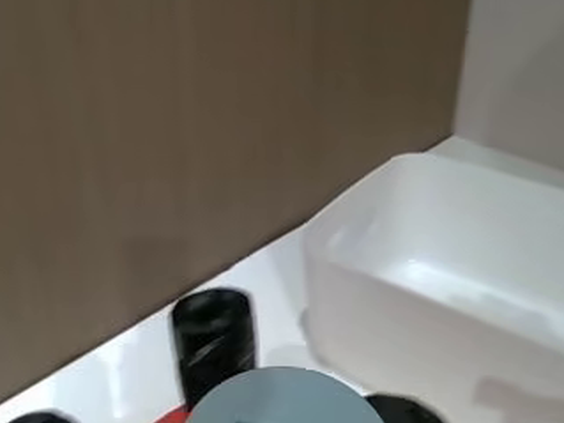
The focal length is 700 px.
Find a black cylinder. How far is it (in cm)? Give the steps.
Location: (211, 321)
Edge pixels: (175, 352), (255, 339)
Span in the image = √((255 − 175)² + (352 − 339)²) = 81 px
Physical span ≈ 4.5 cm
Depth = focal length × physical span ÷ span in the image = 700 × 4.5 ÷ 81 = 38.9 cm
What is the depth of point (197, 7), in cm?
54.8
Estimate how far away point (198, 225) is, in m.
0.644
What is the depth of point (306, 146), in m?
0.717
